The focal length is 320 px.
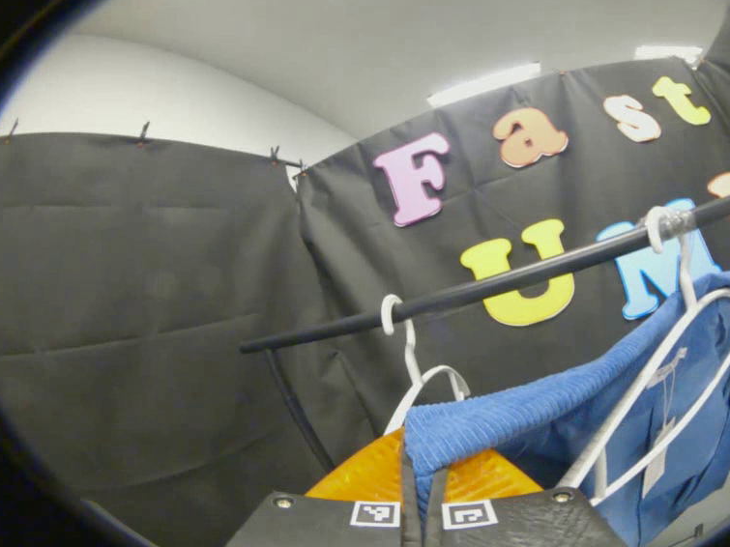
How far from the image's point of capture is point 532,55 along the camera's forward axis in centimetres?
193.0

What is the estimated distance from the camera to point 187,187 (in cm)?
91.0

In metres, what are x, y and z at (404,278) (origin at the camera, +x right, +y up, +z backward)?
(0.130, -0.020, -1.012)

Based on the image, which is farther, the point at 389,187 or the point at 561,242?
the point at 389,187

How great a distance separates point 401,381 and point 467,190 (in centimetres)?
74.3

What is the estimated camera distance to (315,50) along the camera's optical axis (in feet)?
5.786

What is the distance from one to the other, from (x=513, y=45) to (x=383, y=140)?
2261mm

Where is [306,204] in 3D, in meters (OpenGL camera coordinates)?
(-0.249, 0.316, -1.217)

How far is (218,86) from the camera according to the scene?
5.322 feet

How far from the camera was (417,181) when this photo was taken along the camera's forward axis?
1038 millimetres

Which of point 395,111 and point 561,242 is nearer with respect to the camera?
point 561,242

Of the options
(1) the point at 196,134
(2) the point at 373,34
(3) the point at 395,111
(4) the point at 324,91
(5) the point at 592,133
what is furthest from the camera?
(3) the point at 395,111

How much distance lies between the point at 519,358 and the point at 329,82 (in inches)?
106.78

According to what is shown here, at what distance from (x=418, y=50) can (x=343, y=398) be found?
2.811m

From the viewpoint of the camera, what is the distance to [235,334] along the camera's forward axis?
807 millimetres

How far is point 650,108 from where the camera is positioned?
0.567 m

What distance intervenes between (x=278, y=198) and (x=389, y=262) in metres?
0.555

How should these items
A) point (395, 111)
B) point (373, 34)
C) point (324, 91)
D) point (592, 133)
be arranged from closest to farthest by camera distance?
point (592, 133) < point (373, 34) < point (324, 91) < point (395, 111)

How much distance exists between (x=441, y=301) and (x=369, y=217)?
89.7cm

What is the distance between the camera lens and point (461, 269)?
3.111 feet

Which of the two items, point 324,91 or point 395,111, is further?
point 395,111

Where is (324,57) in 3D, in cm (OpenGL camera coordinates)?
(-42.8, 192.3, -186.2)

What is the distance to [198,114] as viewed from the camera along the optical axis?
55.80 inches
